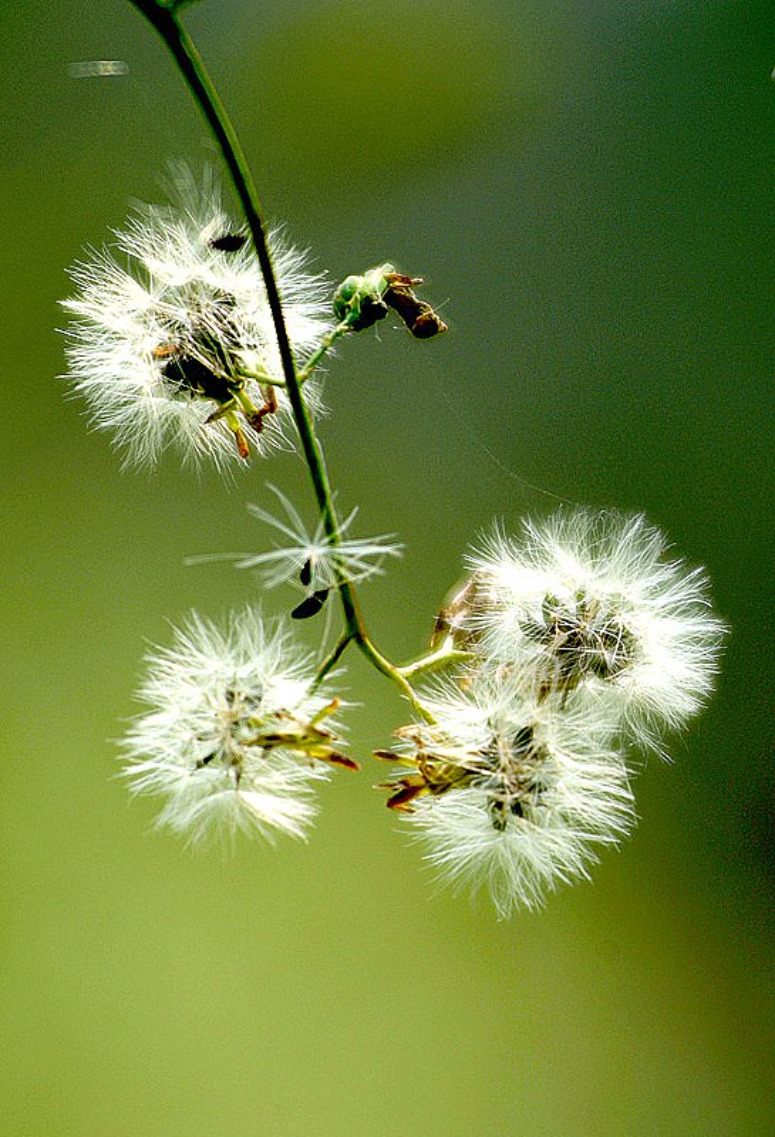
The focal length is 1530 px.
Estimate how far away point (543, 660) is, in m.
0.086
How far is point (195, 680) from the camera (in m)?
0.084
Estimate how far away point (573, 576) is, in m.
0.091
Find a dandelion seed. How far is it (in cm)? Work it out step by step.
Pixel: (189, 331)
Opposite edges: (184, 166), (192, 459)
Span in pixels = √((192 − 184)² + (459 − 166)²) = 293 px
Actual span ≈ 1.7 cm
Distance from the camera = focal length × actual span ÷ span in pixels = 1530 × 1.7 ÷ 293 = 8.9 cm
